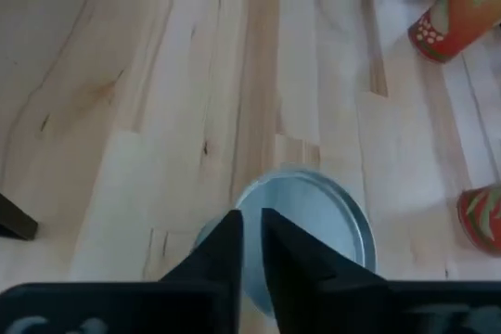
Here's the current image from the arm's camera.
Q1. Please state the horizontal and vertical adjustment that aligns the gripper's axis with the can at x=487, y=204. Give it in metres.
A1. right by 0.228 metres and down by 0.066 metres

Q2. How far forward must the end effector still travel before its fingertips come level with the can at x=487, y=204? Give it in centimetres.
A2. 14.7 centimetres

